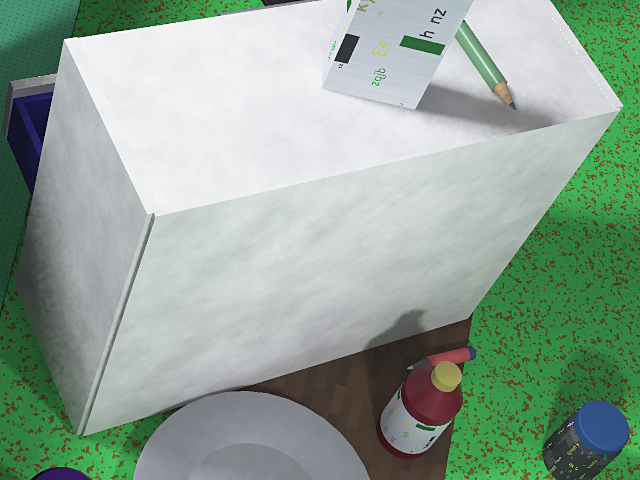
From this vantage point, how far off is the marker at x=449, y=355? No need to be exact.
From the viewpoint of this photo, the marker at x=449, y=355 is 155 centimeters away.
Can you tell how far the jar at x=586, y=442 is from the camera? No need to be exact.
The distance between the lens and the jar at x=586, y=442 is 145 centimeters.
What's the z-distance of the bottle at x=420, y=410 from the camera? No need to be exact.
In camera coordinates, the bottle at x=420, y=410 has a depth of 140 centimeters.
